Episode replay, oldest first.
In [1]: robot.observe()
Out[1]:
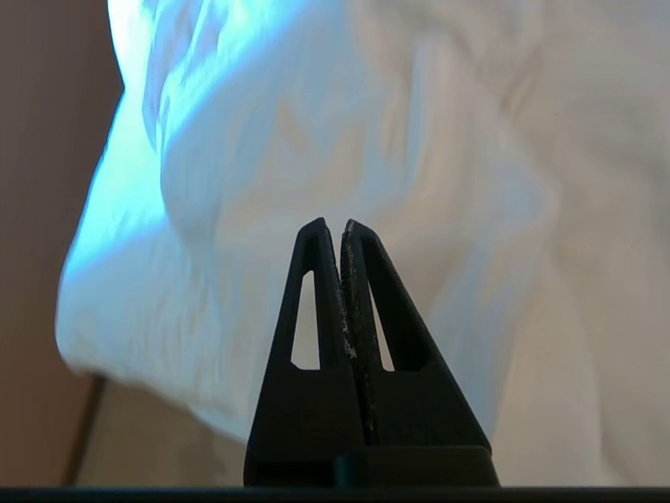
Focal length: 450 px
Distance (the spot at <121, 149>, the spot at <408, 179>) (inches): 20.9
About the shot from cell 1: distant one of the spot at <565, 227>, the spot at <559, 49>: spot at <559, 49>
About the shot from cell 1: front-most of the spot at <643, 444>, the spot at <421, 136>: spot at <643, 444>
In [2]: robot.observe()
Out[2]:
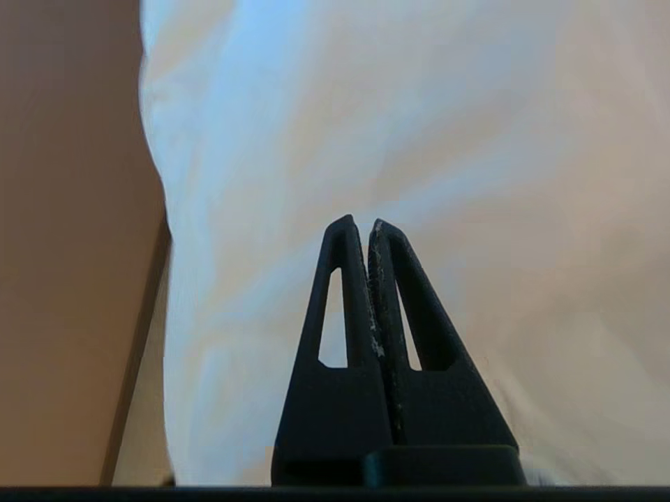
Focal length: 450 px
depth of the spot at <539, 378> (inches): 9.6
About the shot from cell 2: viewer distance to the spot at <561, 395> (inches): 9.4
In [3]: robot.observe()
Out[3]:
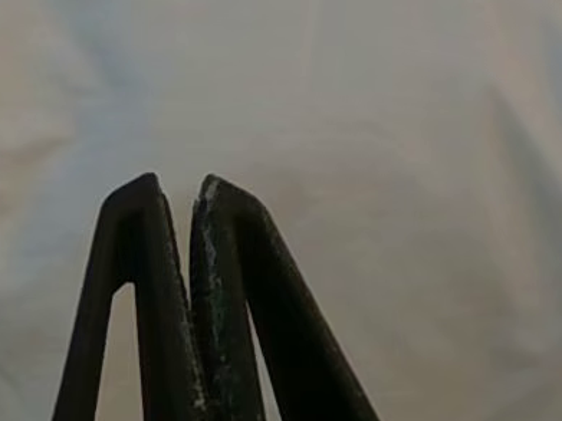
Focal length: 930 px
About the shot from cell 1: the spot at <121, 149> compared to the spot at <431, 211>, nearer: spot at <431, 211>
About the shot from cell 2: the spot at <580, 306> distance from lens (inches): 8.9
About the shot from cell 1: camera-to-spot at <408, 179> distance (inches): 12.7
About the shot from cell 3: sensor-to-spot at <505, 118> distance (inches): 13.8
